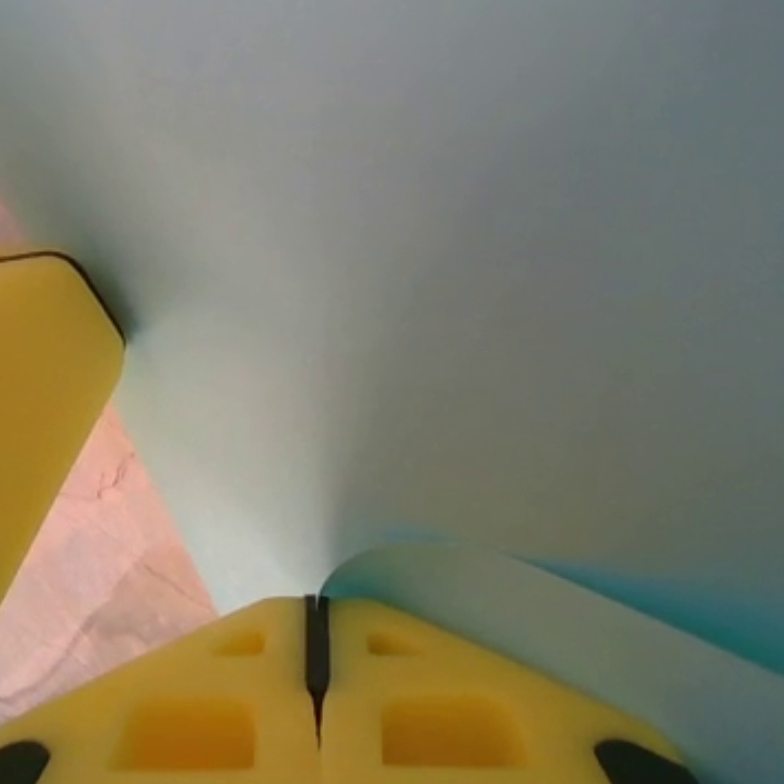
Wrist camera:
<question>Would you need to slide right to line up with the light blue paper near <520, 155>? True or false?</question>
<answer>True</answer>
